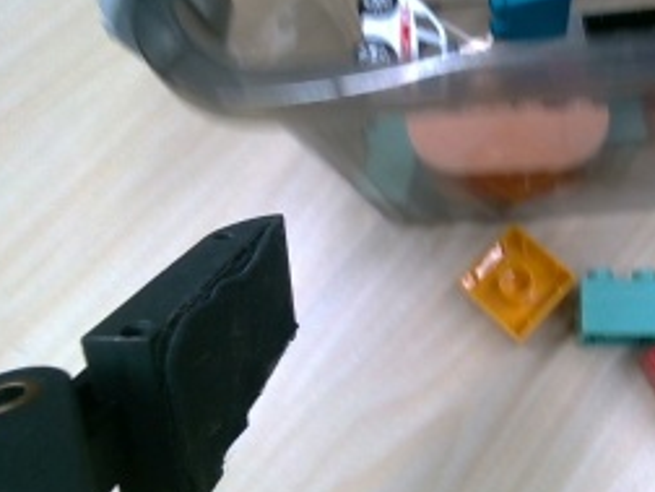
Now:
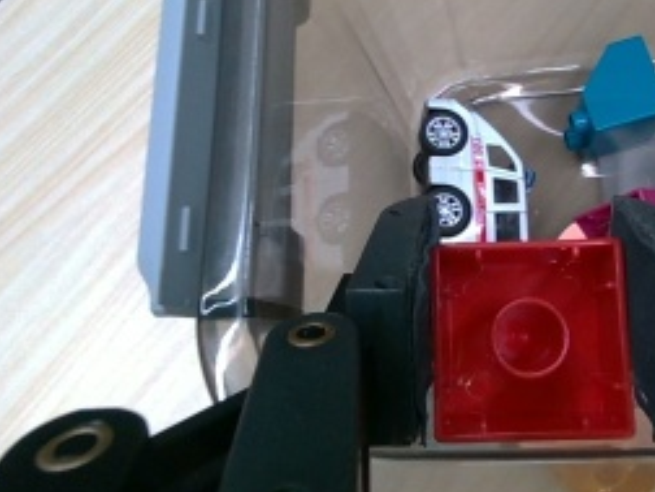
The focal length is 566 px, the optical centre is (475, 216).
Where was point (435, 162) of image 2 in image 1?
[368, 20]
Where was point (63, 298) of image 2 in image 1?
[52, 174]
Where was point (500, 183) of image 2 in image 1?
[426, 46]
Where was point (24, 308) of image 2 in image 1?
[17, 183]
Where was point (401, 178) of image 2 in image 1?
[349, 62]
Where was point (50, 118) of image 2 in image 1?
[55, 34]
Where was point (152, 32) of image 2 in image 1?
out of view
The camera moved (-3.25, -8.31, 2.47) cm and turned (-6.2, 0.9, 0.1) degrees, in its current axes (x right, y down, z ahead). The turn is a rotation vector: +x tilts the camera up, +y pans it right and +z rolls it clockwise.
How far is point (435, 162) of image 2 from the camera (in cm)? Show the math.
Same point in image 1: (368, 20)
Lens distortion: small
Without the rotation = (368, 20) rotated by (6.2, -0.9, -0.1) degrees = (353, -52)
Shift in y = -52 - 162 = -214 px
Pixels from centre = -52 - 216 = -268 px
Depth = (focal length · move down - pixels from centre · move ahead) / shift = (566 · (-8.31) - (-268) · 2.47) / (-214) = (-4703.46 - (-661.96)) / (-214) = -4041.5 / (-214) = 18.9 cm
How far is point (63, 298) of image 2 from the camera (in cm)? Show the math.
Same point in image 1: (52, 174)
Lens distortion: small
Without the rotation = (52, 174) rotated by (6.2, -0.9, -0.1) degrees = (32, 112)
Shift in y = 112 - 298 = -186 px
Pixels from centre = 112 - 216 = -104 px
Depth = (focal length · move down - pixels from centre · move ahead) / shift = (566 · (-8.31) - (-104) · 2.47) / (-186) = (-4703.46 - (-256.88)) / (-186) = -4446.58 / (-186) = 23.9 cm
